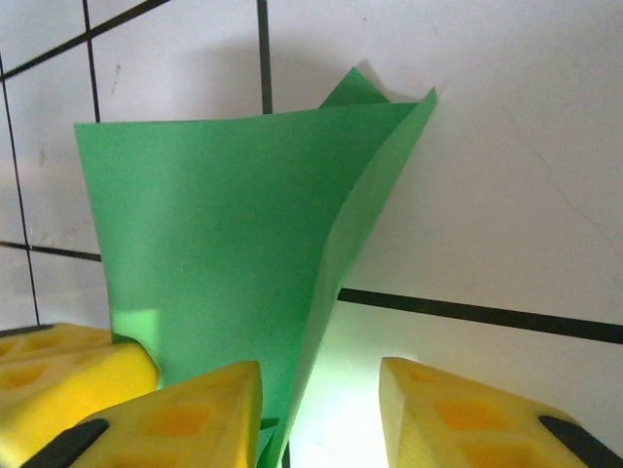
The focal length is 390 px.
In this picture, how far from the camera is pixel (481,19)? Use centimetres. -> Roughly 8.2 cm from the viewpoint.
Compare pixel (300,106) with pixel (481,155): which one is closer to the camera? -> Pixel (481,155) is the nearer one.
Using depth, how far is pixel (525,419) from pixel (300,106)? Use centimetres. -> Best guess: 9.1 cm.
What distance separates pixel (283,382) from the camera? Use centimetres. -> Roughly 11.6 cm from the viewpoint.
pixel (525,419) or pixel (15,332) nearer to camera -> Pixel (525,419) is closer to the camera.
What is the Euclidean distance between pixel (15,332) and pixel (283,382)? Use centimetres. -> It's about 8.6 cm.
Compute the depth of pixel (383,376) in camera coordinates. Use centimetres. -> I'd say 9.4 cm.
